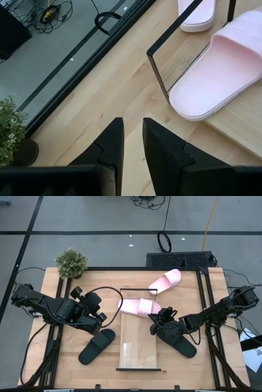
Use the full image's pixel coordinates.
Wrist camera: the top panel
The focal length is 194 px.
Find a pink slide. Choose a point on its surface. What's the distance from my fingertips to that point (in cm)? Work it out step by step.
Where the fingertips would meet: pixel (132, 124), depth ≈ 11.0 cm
Pink slide: pixel (245, 52), depth ≈ 29.8 cm
Forward = object depth - fingertip depth = 29.8 - 11.0 = 18.8 cm
Right of the fingertips ≈ 19.4 cm
Down from the fingertips ≈ -7.9 cm
Straight-line distance = √(forward² + right² + down²) = √(18.8² + 19.4² + (-7.9)²) = 28.1 cm
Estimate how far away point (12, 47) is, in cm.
232.2
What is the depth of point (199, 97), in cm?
30.3
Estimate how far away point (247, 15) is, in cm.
33.5
